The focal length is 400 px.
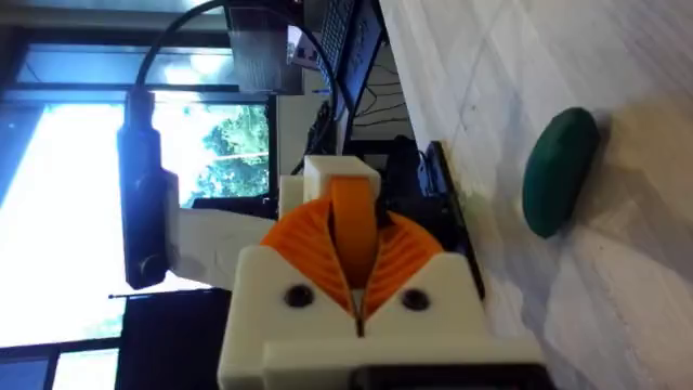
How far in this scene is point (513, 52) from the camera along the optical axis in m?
0.327

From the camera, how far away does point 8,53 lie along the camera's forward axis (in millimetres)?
2806

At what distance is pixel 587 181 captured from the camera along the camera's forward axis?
0.251m

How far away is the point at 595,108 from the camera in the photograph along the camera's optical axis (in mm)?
243

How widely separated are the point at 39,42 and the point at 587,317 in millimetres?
3622

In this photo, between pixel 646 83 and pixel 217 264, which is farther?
pixel 217 264

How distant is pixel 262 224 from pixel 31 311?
262.8 centimetres

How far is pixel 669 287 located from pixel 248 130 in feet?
9.704

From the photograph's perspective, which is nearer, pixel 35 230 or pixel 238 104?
pixel 35 230

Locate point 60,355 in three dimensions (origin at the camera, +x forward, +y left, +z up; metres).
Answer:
(2.086, 1.536, -0.880)

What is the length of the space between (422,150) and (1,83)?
349.1 centimetres

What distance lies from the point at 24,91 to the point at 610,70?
3649 mm

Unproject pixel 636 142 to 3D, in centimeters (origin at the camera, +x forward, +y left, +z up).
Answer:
(21.5, -15.5, 2.6)

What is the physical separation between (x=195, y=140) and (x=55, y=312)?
53.03 inches

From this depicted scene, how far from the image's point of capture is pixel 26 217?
8.034 ft

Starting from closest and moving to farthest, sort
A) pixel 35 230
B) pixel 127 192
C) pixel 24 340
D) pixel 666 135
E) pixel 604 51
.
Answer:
pixel 666 135 < pixel 604 51 < pixel 127 192 < pixel 24 340 < pixel 35 230

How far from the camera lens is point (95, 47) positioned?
112.00 inches

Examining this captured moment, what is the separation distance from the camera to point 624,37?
220mm

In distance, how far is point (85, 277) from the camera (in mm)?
2349

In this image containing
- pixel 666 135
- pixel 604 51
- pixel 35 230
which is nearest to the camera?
pixel 666 135

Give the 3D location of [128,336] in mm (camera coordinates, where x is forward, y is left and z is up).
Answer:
(1771, 998, -659)

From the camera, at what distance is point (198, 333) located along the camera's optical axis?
1833 millimetres

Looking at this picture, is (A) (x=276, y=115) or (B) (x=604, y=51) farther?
(A) (x=276, y=115)
